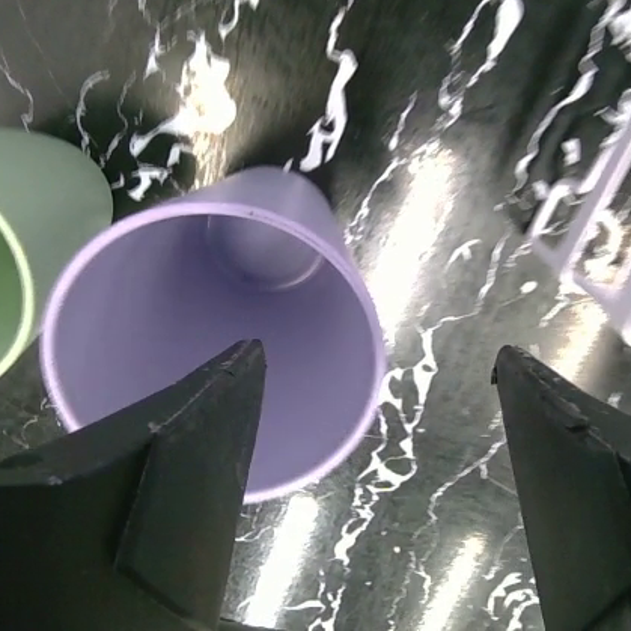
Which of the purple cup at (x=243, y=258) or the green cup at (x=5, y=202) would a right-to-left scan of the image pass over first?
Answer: the purple cup
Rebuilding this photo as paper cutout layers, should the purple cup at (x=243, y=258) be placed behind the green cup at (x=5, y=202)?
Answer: yes
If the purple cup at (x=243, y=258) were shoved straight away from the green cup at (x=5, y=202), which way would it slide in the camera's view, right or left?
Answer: right
